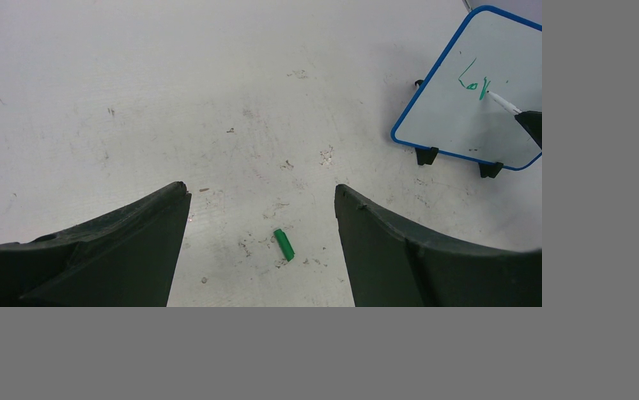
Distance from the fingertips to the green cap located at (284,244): 23.6 centimetres.
